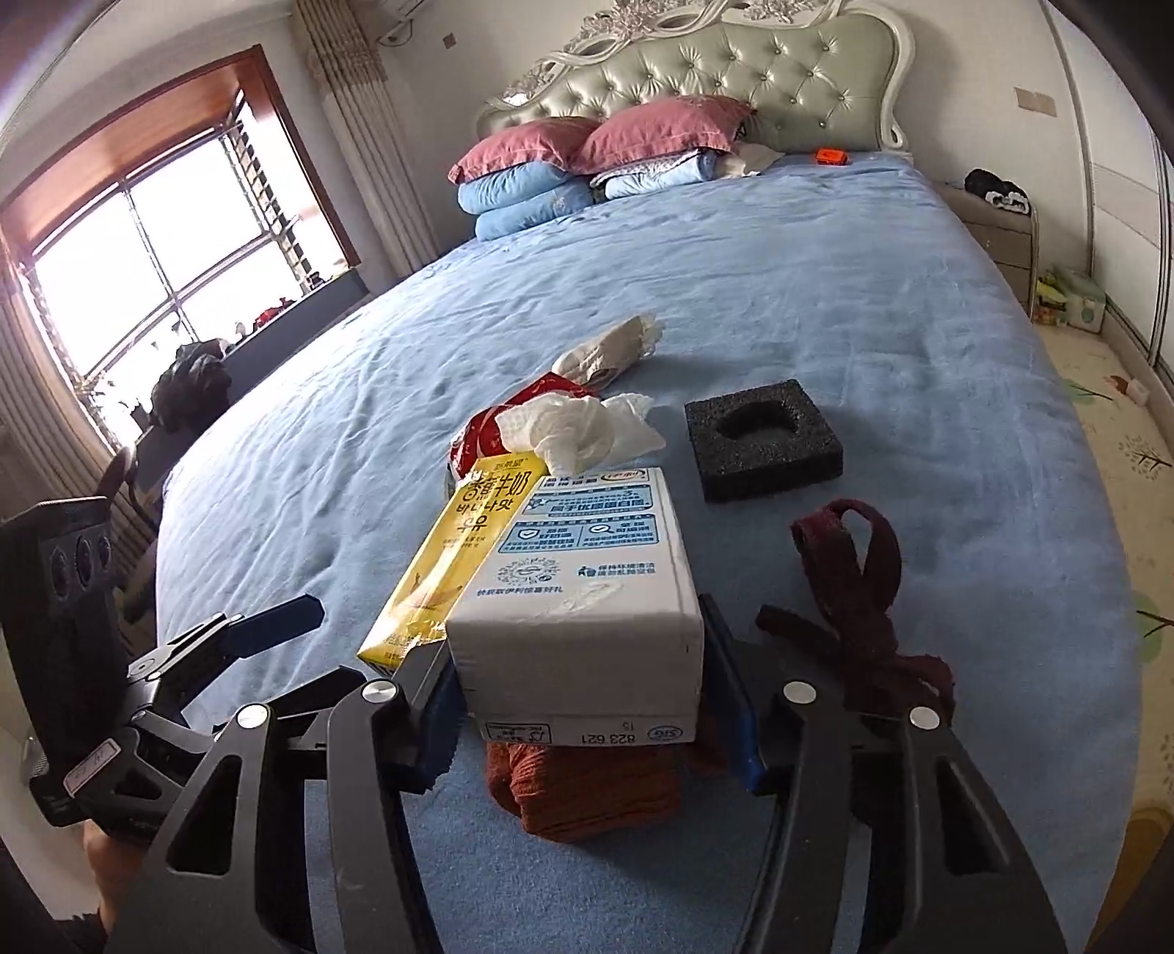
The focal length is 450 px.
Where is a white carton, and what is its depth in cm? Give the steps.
Location: (580, 588)
Opposite edges: (446, 619), (699, 604)
Size in the image = √((699 - 446)² + (619 - 604)²) = 253 px
Actual size ≈ 5.1 cm
Depth = focal length × actual size / size in the image = 450 × 5.1 / 253 = 9.1 cm
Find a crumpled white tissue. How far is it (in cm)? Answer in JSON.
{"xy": [580, 430], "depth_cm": 21.0}
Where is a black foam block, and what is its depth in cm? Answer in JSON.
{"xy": [764, 441], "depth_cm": 19.5}
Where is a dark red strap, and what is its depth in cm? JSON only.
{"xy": [859, 588], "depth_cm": 12.5}
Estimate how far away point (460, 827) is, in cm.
12.3
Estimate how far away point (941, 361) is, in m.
0.23
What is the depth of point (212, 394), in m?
1.40
